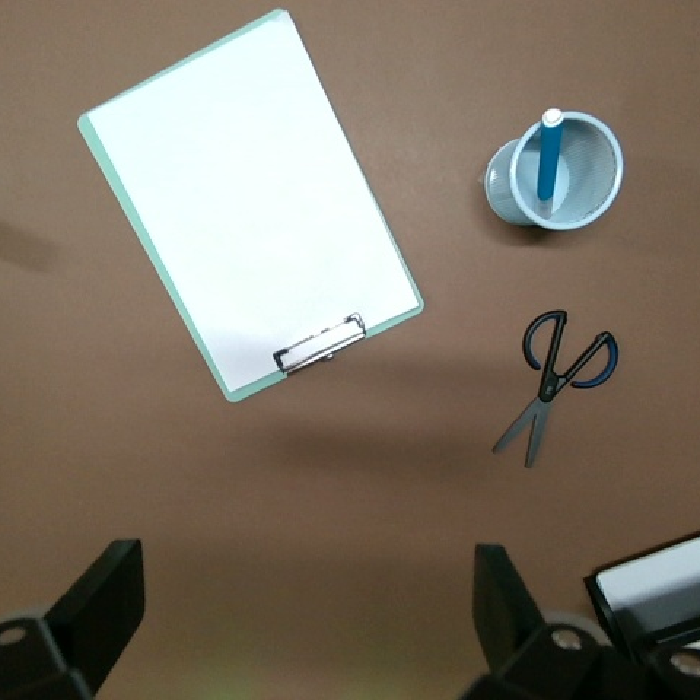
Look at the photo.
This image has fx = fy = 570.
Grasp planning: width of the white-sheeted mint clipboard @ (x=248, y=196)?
My estimate is 8.7 in.
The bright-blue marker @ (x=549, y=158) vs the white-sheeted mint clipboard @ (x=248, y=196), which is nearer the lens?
The bright-blue marker sits closer.
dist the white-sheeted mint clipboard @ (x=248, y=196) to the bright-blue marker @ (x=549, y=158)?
It comes to 10.7 in.
